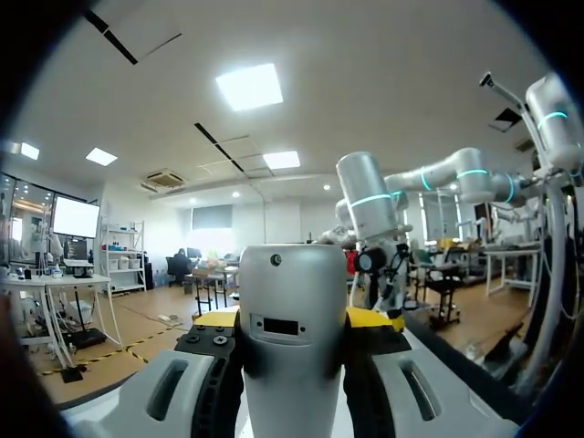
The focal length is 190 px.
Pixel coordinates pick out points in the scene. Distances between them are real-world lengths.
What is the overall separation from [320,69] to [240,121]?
1244mm

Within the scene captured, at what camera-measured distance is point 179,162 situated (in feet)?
9.66

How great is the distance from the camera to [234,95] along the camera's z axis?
1593mm

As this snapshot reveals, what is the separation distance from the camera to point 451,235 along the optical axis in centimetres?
366.5

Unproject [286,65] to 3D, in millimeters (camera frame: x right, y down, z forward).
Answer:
(-89, -1494, 1334)

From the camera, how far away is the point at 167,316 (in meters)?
2.26

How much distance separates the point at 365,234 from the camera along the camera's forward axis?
37.5cm

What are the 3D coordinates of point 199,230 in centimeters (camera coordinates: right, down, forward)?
(-277.0, 13.0, 503.1)

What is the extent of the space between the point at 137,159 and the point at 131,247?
2.44m

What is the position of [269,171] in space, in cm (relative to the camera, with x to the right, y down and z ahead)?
(-55.8, -114.0, 388.6)

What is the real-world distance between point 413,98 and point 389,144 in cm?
119.3

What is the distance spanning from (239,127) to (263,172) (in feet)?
5.36

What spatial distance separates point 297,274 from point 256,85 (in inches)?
80.55

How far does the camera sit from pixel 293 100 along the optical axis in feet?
6.17

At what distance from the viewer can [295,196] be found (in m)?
5.11

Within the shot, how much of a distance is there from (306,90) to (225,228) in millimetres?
4173

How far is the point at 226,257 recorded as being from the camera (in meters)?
4.90

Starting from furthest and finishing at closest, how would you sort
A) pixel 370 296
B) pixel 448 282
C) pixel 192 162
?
pixel 192 162
pixel 448 282
pixel 370 296

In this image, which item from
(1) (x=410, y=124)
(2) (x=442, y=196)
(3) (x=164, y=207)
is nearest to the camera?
(1) (x=410, y=124)

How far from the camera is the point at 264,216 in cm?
505.0

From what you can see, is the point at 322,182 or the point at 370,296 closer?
the point at 370,296

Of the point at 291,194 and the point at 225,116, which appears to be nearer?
the point at 225,116

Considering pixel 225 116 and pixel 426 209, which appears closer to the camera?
pixel 225 116
